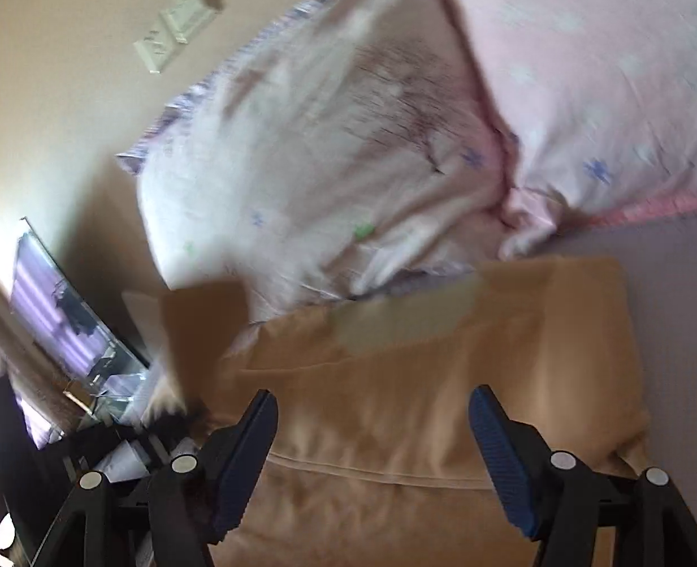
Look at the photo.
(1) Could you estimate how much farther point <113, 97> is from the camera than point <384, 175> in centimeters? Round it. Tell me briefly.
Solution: Depth difference is 18 cm.
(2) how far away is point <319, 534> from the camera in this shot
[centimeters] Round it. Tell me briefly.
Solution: Roughly 20 cm.
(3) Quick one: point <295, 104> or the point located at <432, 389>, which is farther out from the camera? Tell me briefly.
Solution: The farther one is point <295, 104>.
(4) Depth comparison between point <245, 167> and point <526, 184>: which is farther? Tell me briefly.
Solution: Point <245, 167>, by depth.
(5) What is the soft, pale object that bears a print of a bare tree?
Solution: It is a pillow.
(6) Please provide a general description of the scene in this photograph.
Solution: A tan piece of fabric is spread out on a bed in front of light-coloured pillows with printed designs. Dark gripper fingers are visible along the lower edge, and another dark gripper at the left appears to be holding part of the fabric. A screen-like object with a glossy surface stands in the background on the left.
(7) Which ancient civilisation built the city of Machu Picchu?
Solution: The Inca civilisation
